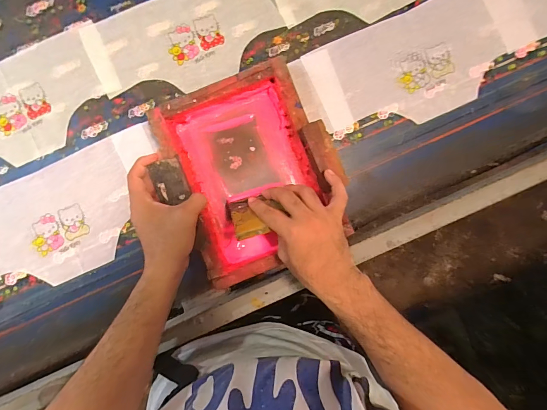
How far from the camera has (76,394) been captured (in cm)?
30.6

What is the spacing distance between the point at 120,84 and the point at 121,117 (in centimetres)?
4.8

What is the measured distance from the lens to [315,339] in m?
0.532

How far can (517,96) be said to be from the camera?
0.523 meters

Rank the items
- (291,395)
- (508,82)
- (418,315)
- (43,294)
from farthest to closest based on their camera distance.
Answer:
(418,315), (508,82), (43,294), (291,395)

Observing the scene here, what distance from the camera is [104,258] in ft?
1.519

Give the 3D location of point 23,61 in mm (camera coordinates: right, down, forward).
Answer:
(-380, -218, 464)

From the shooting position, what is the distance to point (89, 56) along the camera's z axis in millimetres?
468

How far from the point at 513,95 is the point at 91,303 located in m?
0.718

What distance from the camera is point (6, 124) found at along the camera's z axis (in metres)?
0.454

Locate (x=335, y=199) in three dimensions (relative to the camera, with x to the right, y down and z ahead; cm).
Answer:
(7.7, -0.7, 40.9)

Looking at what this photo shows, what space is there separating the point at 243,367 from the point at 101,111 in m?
0.413

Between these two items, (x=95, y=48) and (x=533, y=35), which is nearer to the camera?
(x=95, y=48)

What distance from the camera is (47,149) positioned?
45.9 centimetres

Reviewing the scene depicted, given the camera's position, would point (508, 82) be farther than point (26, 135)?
Yes

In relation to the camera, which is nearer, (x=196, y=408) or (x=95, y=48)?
(x=196, y=408)

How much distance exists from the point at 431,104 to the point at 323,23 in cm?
20.6

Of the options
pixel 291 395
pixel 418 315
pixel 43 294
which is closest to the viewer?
pixel 291 395

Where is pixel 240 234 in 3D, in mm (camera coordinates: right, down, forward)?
(-43, 37, 405)

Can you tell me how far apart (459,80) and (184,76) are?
1.381 feet

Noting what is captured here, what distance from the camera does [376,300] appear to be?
1.227ft

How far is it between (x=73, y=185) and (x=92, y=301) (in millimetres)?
176

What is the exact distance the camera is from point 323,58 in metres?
0.498
